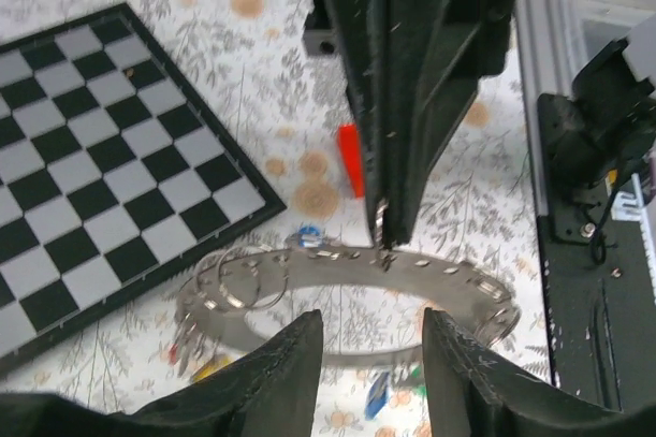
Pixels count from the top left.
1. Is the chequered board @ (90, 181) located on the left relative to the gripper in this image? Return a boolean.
True
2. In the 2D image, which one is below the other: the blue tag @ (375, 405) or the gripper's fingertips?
The blue tag @ (375, 405)
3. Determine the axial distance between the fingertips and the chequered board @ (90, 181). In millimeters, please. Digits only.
244
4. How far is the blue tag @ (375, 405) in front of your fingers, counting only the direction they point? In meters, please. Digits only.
0.08
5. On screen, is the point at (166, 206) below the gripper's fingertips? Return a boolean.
False
